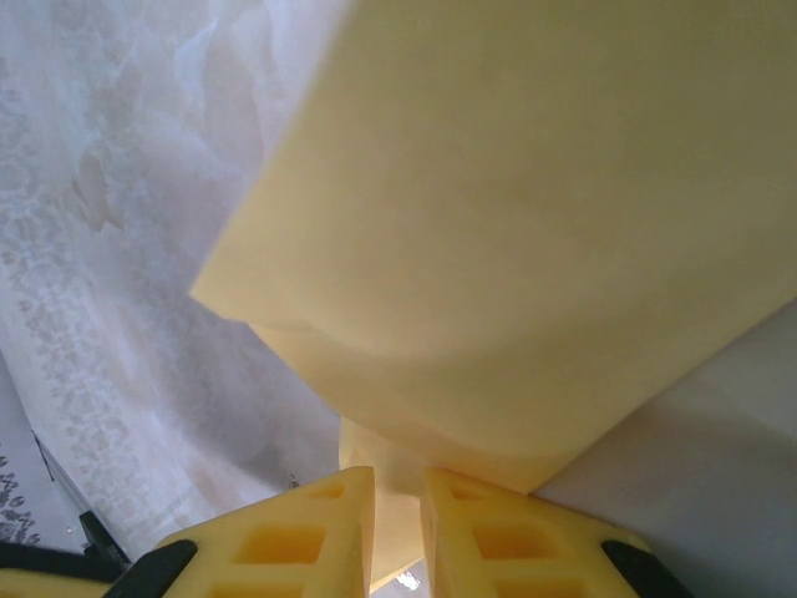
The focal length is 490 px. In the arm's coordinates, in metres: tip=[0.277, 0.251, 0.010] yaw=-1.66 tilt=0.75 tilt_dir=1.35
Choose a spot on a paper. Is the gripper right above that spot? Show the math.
Paper: pixel (523, 237)
Where the gripper would land: (406, 485)
Error right in the picture ≈ 0.020 m
Error up in the picture ≈ 0.051 m
Picture right, in the arm's axes = (cos(yaw), sin(yaw)) = (cos(-1.66), sin(-1.66)) = (-0.089, -0.996)
Picture up, in the arm's axes = (-sin(yaw), cos(yaw)) = (0.996, -0.089)
Move = error right × picture right + error up × picture up = 0.020 × (-0.089, -0.996) + 0.051 × (0.996, -0.089) = (0.049, -0.024) m
Target = tip + move = (0.277, 0.251) + (0.049, -0.024) = (0.326, 0.227) m
Length of the move = √(0.049² + (-0.024)²) = 0.055 m
Lined up (within 0.02 m)? 0.055 ≥ 0.02, so no
